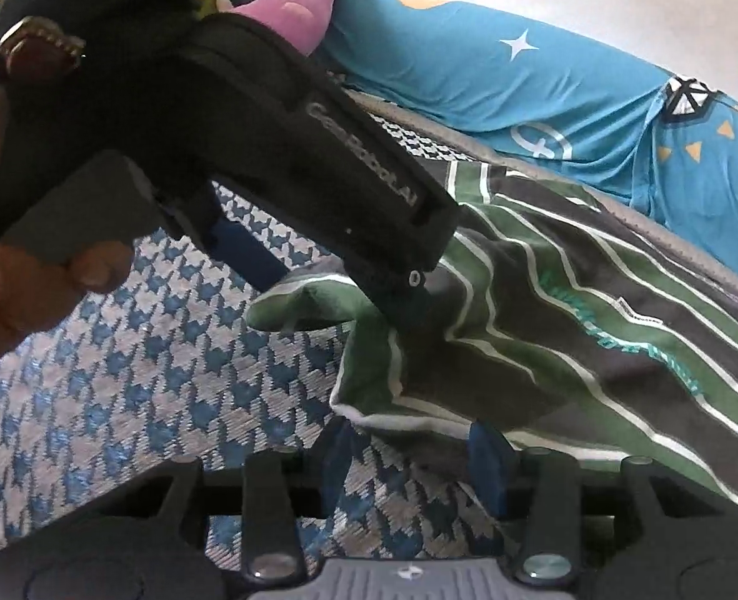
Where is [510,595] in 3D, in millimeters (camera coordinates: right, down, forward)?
(17, 37, 48)

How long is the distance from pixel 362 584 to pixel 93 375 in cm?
18.6

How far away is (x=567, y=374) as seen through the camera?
0.225 meters

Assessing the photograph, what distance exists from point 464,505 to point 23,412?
0.197 metres

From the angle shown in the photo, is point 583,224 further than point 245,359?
Yes

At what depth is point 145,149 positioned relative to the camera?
0.108 meters

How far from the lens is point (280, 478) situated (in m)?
0.080

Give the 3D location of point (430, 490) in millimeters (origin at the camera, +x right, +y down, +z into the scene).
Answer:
(23, 73, 167)

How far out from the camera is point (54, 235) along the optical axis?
105 millimetres

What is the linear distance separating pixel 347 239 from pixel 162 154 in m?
0.055

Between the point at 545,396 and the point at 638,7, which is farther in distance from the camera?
the point at 638,7

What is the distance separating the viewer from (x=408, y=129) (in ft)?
1.696

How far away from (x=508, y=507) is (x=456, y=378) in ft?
0.449

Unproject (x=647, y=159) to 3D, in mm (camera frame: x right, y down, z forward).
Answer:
(279, -147, 397)

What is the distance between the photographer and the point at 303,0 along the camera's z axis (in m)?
0.519

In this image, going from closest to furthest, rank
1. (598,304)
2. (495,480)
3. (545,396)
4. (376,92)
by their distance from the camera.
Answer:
(495,480), (545,396), (598,304), (376,92)

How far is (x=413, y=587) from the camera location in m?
0.051

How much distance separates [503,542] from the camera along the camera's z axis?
151 millimetres

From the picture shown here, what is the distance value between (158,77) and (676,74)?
517 millimetres

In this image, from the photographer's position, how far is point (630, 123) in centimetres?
40.1

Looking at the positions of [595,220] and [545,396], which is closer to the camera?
[545,396]

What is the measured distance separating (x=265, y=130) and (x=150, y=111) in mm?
33

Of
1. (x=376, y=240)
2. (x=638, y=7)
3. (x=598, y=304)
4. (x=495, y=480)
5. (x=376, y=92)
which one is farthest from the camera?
(x=376, y=92)
